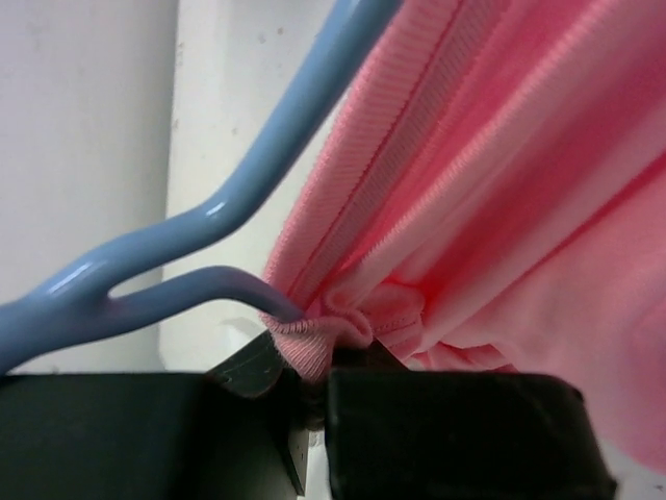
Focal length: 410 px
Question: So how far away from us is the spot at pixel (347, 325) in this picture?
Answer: ~0.098 metres

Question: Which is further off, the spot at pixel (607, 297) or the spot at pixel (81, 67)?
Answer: the spot at pixel (81, 67)

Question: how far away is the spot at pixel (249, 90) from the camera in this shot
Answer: ~0.351 metres

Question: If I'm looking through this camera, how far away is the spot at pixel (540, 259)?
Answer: ~0.181 metres

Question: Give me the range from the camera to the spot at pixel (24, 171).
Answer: ~0.487 metres

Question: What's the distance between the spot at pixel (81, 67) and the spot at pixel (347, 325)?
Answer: ~0.523 metres

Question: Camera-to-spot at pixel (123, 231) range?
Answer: ~0.598 metres

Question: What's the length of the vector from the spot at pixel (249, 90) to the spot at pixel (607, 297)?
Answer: ~0.307 metres

